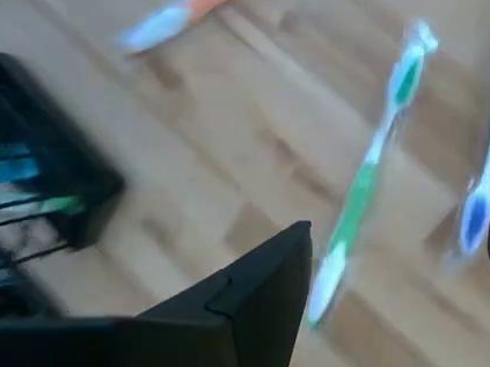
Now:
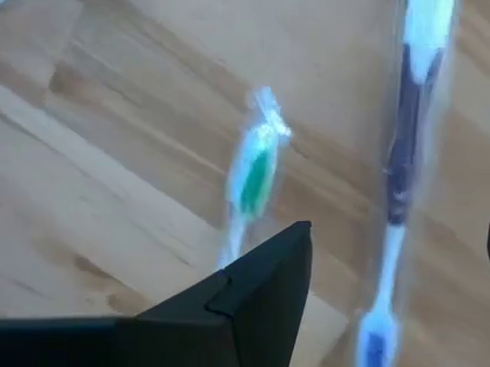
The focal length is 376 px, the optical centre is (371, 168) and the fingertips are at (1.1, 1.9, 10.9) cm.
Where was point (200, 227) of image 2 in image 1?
[362, 118]
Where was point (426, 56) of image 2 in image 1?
out of view
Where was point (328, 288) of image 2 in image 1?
[444, 171]
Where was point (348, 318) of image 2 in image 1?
[457, 197]
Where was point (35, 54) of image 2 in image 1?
[272, 6]
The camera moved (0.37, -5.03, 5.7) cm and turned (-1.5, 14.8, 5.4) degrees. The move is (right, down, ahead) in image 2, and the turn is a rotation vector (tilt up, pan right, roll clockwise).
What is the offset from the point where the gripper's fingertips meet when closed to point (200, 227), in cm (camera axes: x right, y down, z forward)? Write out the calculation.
Same point in image 1: (362, 118)
Lens distortion: small
Corrected for the turn = (362, 118) rotated by (1.5, -14.8, -5.4) degrees = (256, 111)
Shift in y = 111 − 227 = -116 px
Pixels from centre = 111 − 168 = -57 px
Depth = (focal length × move down − pixels from centre × move ahead) ÷ shift = (376 × (-5.03) − (-57) × 5.7) ÷ (-116) = (-1891.28 − (-324.9)) ÷ (-116) = -1566.38 ÷ (-116) = 13.5 cm
Right of the camera = (x − centre x) × depth ÷ focal length = (200 − 371) × 13.5 ÷ 376 = -6.1 cm
Down from the camera = (y − centre y) × depth ÷ focal length = (227 − 168) × 13.5 ÷ 376 = 2.1 cm
From the fingertips = (right, down, depth) − fingertips = (-6.1, 2.1, 13.5) − (1.1, 1.9, 10.9) = (-7.2, 0.2, 2.6) cm
Between the fingers? no
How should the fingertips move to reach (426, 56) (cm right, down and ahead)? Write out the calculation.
Same point in image 1: out of view, so can't triangulate
Estimated depth ≈ 11.9 cm
Right of the camera = (x − centre x) × depth ÷ focal length = (426 − 371) × 11.9 ÷ 376 = 1.7 cm
Down from the camera = (y − centre y) × depth ÷ focal length = (56 − 168) × 11.9 ÷ 376 = -3.5 cm
From the fingertips = (right, down, depth) − fingertips = (1.7, -3.5, 11.9) − (1.1, 1.9, 10.9) = (0.6, -5.4, 1.0) cm
Between the fingers? no
